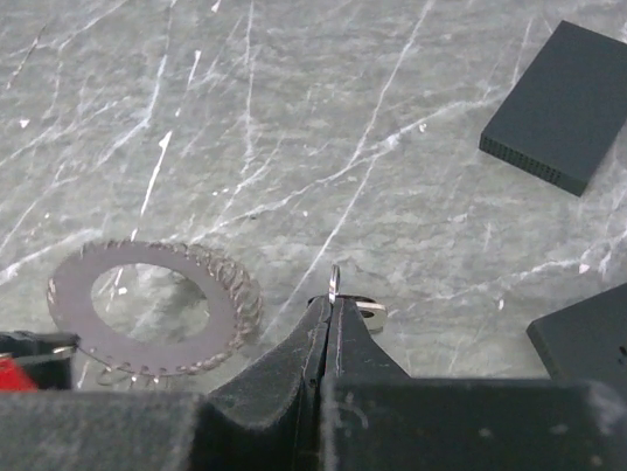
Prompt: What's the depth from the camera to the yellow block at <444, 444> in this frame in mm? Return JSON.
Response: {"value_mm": null}

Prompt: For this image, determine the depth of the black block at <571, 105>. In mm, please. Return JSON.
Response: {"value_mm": 436}

